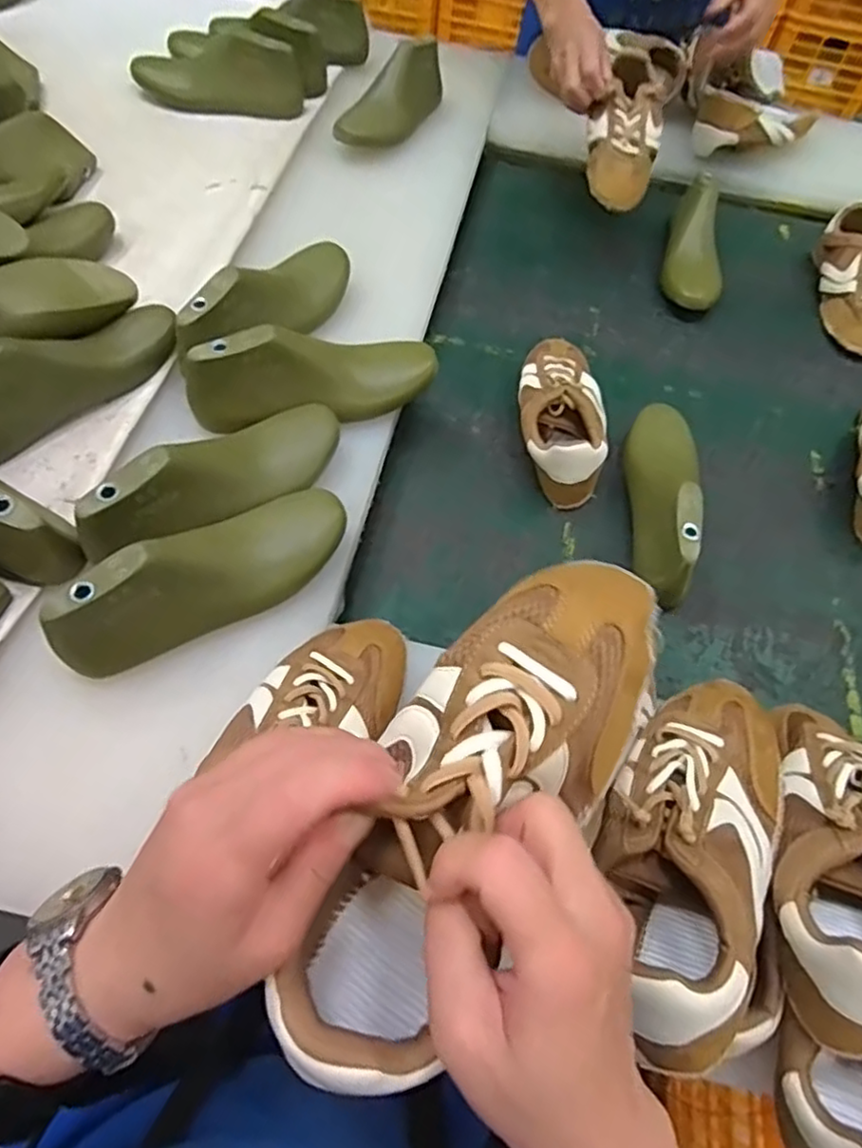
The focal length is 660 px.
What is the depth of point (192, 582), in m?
0.470
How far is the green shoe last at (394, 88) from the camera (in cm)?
90.7
